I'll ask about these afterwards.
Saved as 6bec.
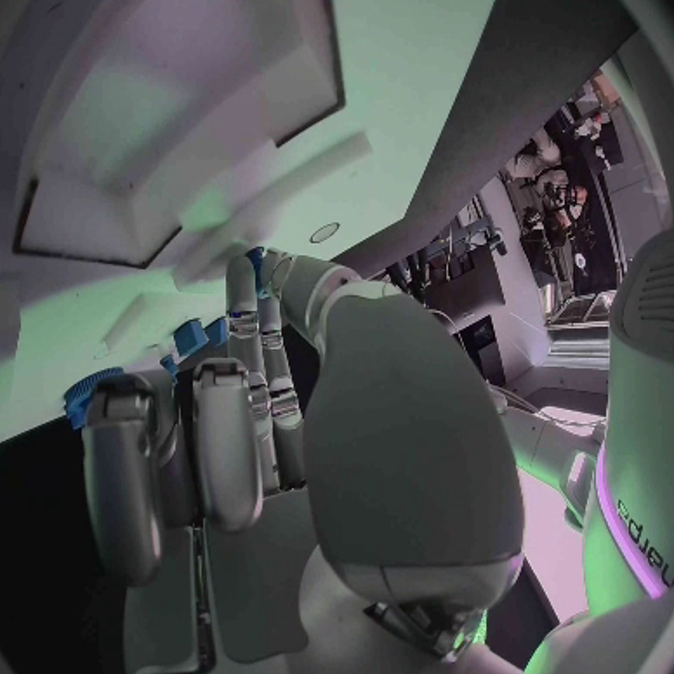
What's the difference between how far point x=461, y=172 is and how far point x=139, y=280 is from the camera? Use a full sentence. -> Subtracting the depth of point x=139, y=280 from that of point x=461, y=172 gives 11.1 cm.
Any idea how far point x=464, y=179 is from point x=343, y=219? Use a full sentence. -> Point x=464, y=179 and point x=343, y=219 are 17.2 cm apart.
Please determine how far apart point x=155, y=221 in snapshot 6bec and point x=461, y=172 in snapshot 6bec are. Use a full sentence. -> The actual distance between point x=155, y=221 in snapshot 6bec and point x=461, y=172 in snapshot 6bec is close to 25.1 cm.
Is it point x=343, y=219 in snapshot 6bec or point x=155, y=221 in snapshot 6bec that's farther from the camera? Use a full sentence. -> Between point x=343, y=219 in snapshot 6bec and point x=155, y=221 in snapshot 6bec, the more distant from the lens is point x=343, y=219 in snapshot 6bec.
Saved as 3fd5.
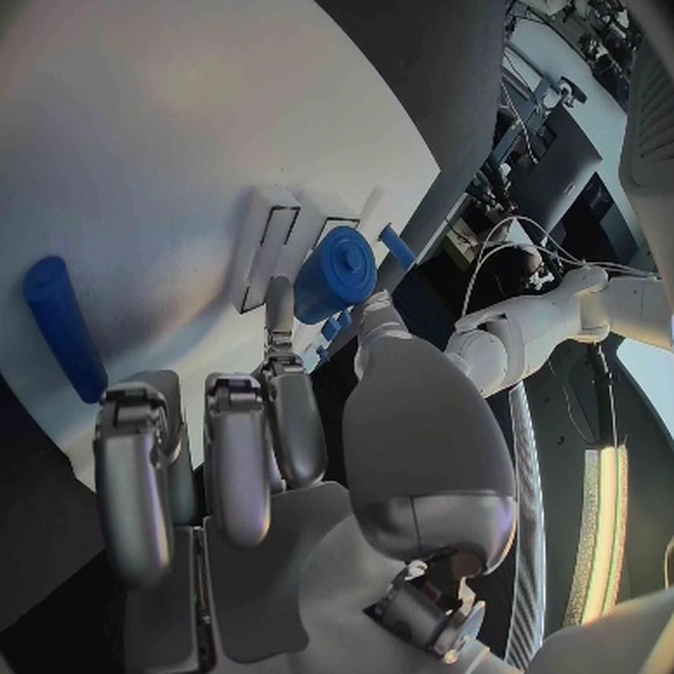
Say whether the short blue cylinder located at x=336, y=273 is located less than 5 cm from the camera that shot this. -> No.
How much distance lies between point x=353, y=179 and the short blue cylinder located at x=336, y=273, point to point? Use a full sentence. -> The vector from point x=353, y=179 to the short blue cylinder located at x=336, y=273 has a length of 6.7 cm.
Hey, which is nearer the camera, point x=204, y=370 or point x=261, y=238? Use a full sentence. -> When point x=204, y=370 and point x=261, y=238 are compared by distance to the camera, the closer is point x=261, y=238.
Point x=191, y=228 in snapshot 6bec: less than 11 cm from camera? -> Yes.
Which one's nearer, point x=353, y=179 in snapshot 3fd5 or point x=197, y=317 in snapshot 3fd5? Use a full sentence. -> Between point x=353, y=179 in snapshot 3fd5 and point x=197, y=317 in snapshot 3fd5, the lens is nearest to point x=197, y=317 in snapshot 3fd5.
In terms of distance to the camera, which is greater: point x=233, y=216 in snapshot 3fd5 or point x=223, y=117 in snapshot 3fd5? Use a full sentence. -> Between point x=223, y=117 in snapshot 3fd5 and point x=233, y=216 in snapshot 3fd5, the one that lies farther from the camera is point x=233, y=216 in snapshot 3fd5.
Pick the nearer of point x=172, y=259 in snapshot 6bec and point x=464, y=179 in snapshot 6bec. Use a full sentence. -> Of point x=172, y=259 in snapshot 6bec and point x=464, y=179 in snapshot 6bec, the camera is closer to point x=172, y=259 in snapshot 6bec.
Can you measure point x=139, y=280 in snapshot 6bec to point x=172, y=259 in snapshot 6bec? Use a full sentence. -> The 3D distance between point x=139, y=280 in snapshot 6bec and point x=172, y=259 in snapshot 6bec comes to 1.8 cm.
